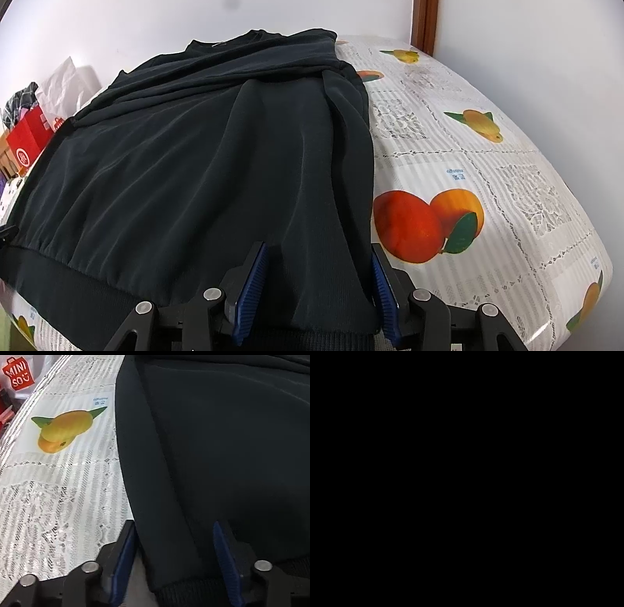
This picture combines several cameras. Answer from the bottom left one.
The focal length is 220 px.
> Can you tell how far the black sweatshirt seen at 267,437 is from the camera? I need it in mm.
about 145 millimeters
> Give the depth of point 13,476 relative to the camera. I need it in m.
about 0.158 meters
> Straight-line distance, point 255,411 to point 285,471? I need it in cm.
about 6.3 centimeters
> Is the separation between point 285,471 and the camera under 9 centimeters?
no
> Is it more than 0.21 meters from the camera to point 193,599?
no
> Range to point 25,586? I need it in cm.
about 6.3 centimeters
